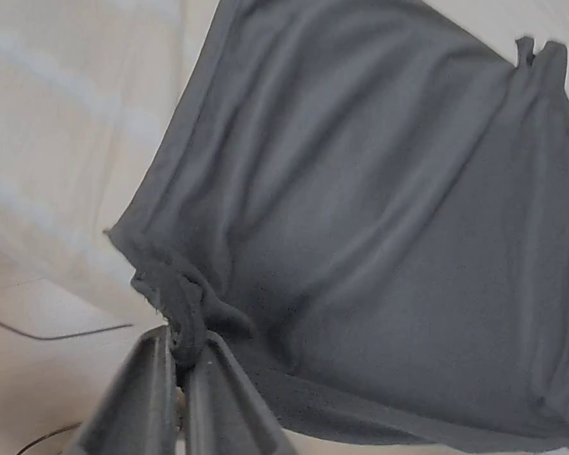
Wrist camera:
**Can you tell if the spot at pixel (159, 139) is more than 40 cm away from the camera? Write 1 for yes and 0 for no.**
0

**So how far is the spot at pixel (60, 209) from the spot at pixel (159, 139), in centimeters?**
6.8 cm

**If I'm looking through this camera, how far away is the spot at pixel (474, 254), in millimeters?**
271 mm

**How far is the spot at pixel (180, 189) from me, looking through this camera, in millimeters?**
173 mm

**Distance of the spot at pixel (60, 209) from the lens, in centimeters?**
15.3 cm

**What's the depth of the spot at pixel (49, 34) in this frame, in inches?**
5.9 in

